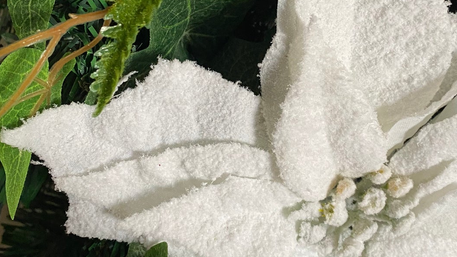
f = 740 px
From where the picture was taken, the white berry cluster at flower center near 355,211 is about 29.6 cm away.
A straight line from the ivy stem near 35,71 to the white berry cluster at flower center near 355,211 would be 13.7 cm long.
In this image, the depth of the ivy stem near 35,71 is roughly 27.6 cm.
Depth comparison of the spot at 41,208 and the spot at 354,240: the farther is the spot at 41,208.
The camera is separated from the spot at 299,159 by 27.4 cm.
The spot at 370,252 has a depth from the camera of 28.8 cm.
